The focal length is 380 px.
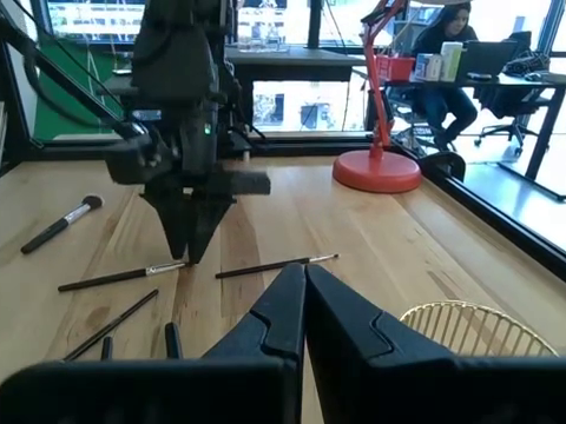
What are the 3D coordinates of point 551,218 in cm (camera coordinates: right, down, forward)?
(172.9, 4.2, 248.9)

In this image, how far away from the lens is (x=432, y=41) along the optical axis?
2622mm

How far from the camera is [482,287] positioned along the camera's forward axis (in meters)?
0.40

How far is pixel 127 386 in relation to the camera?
3.4cm

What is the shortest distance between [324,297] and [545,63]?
11.179ft

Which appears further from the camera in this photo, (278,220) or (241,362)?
(278,220)

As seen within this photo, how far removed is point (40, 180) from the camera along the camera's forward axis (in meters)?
0.60

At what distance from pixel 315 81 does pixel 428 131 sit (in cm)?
243.1

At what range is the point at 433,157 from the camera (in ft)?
2.27

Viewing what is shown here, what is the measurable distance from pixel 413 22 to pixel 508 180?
1450mm

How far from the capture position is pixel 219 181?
327mm

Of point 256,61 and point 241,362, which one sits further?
point 256,61

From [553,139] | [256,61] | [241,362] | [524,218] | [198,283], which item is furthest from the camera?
[553,139]

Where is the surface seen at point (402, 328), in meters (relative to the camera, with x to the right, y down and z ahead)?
(0.022, 0.021, 0.069)

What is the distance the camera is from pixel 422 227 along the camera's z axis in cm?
51.4

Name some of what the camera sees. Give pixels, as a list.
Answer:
- person [434, 40]

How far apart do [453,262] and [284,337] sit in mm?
427

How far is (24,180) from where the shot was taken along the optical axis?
60.2 cm
